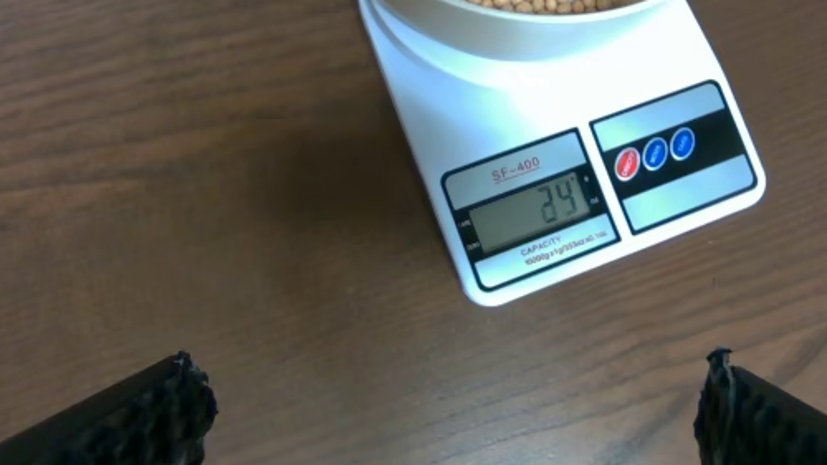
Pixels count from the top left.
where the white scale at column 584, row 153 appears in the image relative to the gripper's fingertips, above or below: above
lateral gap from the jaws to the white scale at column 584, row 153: 5.7cm to the right
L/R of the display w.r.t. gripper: right
